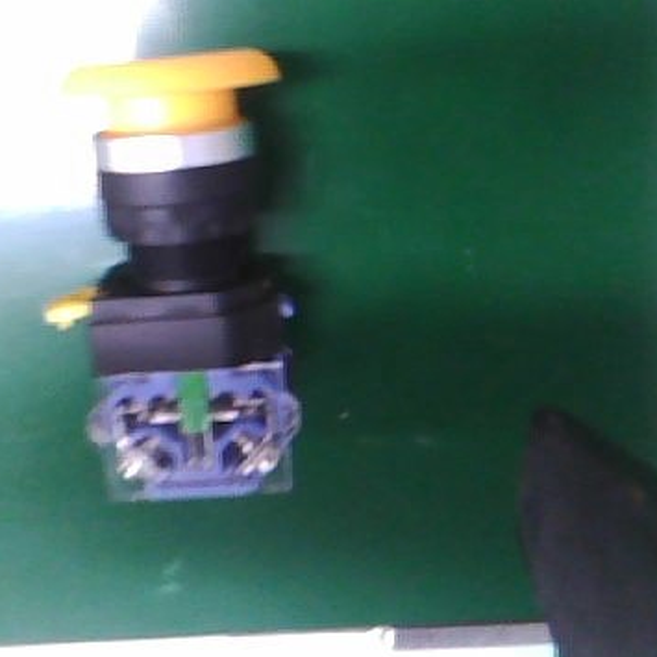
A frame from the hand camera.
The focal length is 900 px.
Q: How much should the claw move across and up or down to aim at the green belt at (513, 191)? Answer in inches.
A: right: 2, up: 1
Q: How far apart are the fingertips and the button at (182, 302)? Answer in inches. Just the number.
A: 2
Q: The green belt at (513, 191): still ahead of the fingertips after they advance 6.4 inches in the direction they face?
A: No.
